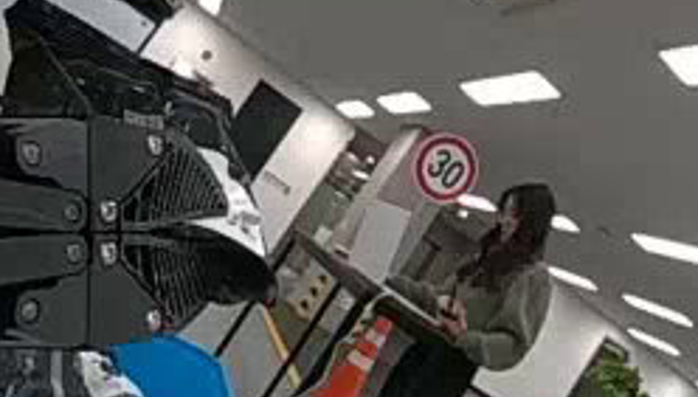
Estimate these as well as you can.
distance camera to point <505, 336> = 1896 mm
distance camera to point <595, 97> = 3734 mm
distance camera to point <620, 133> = 3901 mm
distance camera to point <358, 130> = 7083 mm
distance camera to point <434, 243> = 6990 mm
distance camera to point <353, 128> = 7072 mm
